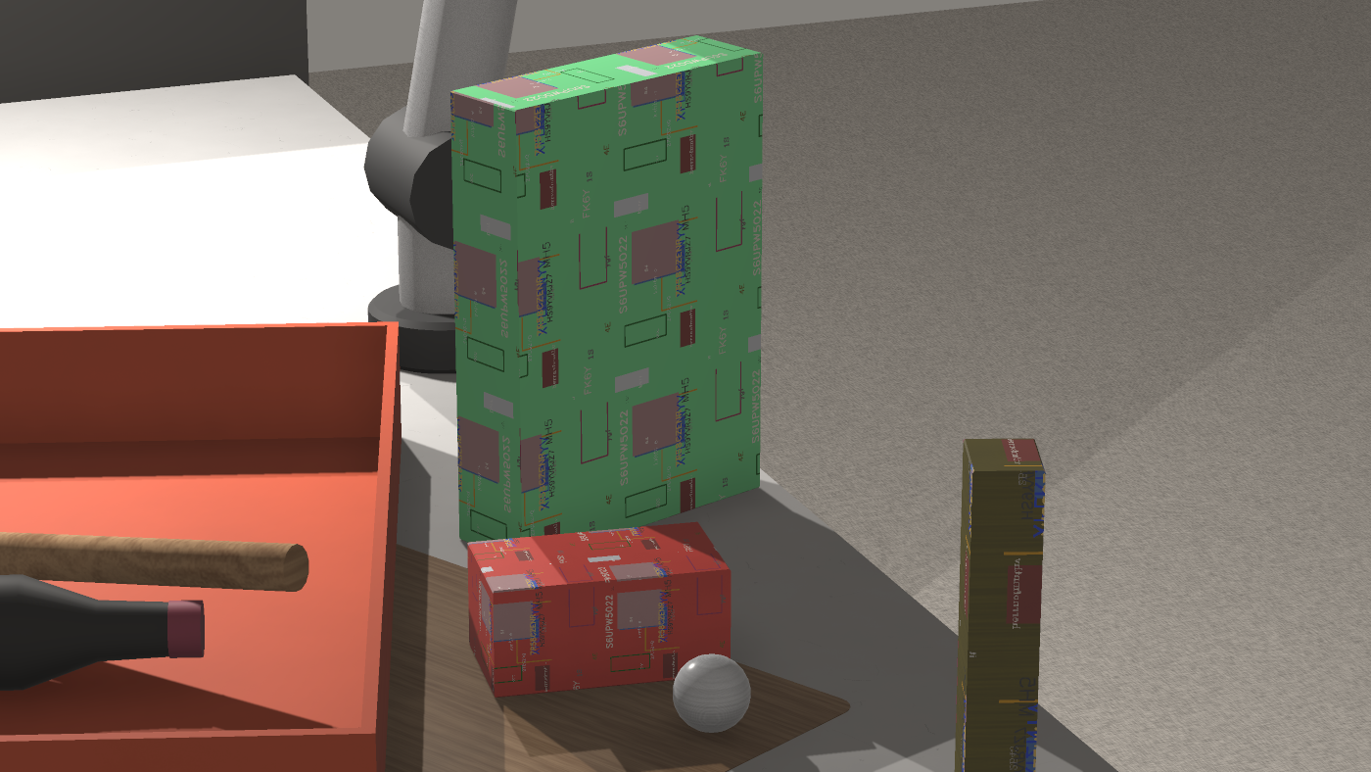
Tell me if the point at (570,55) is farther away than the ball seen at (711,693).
yes
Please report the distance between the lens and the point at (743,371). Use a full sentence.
In this image, the depth of the point at (743,371) is roughly 2.25 m.
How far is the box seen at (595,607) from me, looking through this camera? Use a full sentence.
The scene depth at the box seen at (595,607) is 1.99 m.
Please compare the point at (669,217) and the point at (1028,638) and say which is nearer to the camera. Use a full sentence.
Of the point at (669,217) and the point at (1028,638), the lower depth value goes to the point at (1028,638).
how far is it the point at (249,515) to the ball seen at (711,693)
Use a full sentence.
A straight line from the point at (249,515) to the ball seen at (711,693) would be 0.41 m long.
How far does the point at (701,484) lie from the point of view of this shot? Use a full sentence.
The point at (701,484) is at a depth of 2.25 m.
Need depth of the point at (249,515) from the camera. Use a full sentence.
Seen from the camera, the point at (249,515) lies at a depth of 2.23 m.
